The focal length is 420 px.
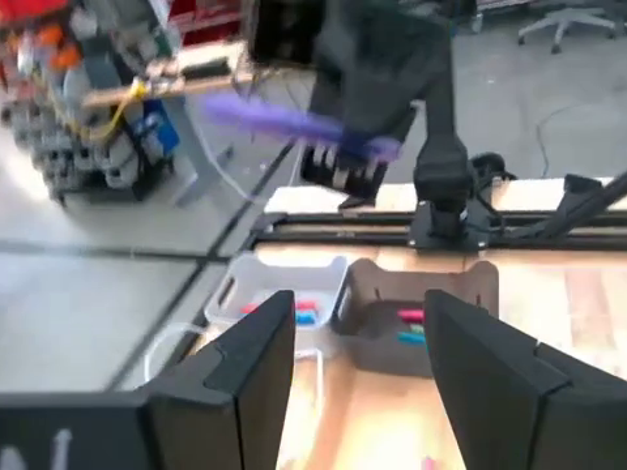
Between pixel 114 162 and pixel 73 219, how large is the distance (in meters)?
0.626

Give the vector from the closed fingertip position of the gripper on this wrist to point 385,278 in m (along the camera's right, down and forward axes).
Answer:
(0.093, 0.044, 0.509)

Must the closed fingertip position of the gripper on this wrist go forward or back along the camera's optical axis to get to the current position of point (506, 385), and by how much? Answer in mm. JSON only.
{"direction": "back", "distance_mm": 42}

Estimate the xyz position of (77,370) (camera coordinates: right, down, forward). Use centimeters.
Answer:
(-108.2, 62.1, 195.0)

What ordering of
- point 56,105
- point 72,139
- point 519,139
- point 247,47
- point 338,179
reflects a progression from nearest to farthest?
point 247,47 → point 338,179 → point 519,139 → point 56,105 → point 72,139

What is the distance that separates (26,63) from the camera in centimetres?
255.7

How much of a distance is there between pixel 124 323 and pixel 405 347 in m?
1.973

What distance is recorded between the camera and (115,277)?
8.069 feet

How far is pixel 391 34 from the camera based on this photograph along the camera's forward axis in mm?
205

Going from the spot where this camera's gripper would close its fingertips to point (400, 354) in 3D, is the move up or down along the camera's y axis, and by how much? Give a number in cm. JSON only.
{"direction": "down", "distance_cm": 12.1}

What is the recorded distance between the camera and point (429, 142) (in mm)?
591

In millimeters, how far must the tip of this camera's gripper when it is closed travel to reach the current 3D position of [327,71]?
172

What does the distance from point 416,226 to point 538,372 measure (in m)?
0.663

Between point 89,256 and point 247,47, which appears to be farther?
point 89,256

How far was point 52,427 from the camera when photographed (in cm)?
3.5

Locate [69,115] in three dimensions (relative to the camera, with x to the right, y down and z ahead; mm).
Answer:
(-1516, -744, 2659)

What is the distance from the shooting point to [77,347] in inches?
81.52

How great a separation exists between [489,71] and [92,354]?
327.0 cm

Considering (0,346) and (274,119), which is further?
(0,346)

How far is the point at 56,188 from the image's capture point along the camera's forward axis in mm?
3296

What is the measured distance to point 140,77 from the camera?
2.446m

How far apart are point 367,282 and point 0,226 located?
150.55 inches

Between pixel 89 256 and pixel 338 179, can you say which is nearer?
pixel 338 179

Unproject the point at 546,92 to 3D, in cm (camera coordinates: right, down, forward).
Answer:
(154.8, -95.0, 275.3)

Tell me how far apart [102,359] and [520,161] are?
7.660 ft

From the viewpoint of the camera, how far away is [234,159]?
3.222 meters

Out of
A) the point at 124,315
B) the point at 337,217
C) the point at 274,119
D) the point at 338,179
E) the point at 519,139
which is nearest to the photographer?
the point at 274,119
